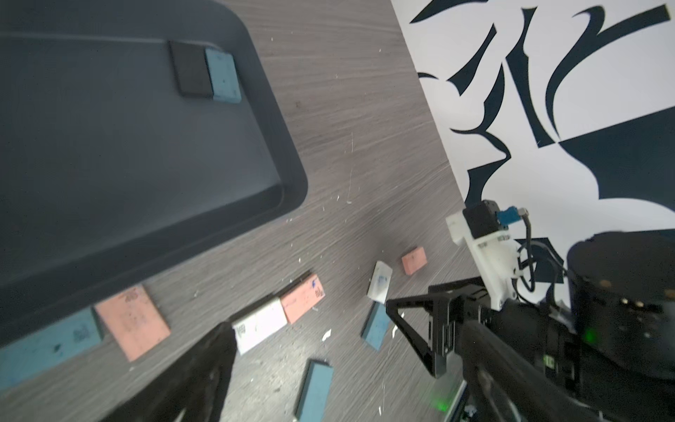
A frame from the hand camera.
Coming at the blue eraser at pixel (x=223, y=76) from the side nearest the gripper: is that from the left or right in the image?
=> right
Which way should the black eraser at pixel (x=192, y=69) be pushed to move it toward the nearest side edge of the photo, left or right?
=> left
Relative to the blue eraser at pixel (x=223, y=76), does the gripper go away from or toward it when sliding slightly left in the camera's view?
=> toward
